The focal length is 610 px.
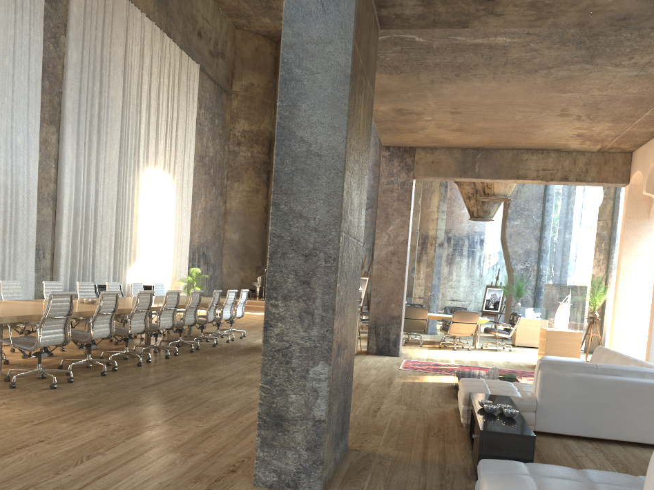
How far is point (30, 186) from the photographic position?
1360cm

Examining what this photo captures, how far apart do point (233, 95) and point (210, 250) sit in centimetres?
679

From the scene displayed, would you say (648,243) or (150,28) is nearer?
(648,243)

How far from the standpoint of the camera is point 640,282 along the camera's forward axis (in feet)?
34.7

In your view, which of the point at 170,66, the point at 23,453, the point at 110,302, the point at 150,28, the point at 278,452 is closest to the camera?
the point at 278,452

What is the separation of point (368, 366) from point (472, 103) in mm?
4184

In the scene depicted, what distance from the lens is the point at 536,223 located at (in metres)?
17.1

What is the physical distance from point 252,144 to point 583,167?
1812 centimetres

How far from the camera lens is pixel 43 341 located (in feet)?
20.4

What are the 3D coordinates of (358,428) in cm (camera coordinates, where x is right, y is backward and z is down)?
(29, -540, 167)

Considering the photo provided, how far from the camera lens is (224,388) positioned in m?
6.87

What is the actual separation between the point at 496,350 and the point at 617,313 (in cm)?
342

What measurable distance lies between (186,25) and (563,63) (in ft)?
57.6

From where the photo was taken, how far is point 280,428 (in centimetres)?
368

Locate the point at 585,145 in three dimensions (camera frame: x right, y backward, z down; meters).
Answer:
(4.29, -10.46, -1.62)

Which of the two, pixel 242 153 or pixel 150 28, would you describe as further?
pixel 242 153

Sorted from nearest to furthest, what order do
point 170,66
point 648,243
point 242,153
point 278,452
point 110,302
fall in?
point 278,452, point 110,302, point 648,243, point 170,66, point 242,153

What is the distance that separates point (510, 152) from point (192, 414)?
25.7ft

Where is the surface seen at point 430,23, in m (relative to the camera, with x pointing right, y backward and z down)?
(0.76, -4.72, -1.61)

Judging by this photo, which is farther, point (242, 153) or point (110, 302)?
point (242, 153)

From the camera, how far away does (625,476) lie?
324cm

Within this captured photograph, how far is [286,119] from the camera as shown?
3805mm

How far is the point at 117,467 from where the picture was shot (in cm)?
384
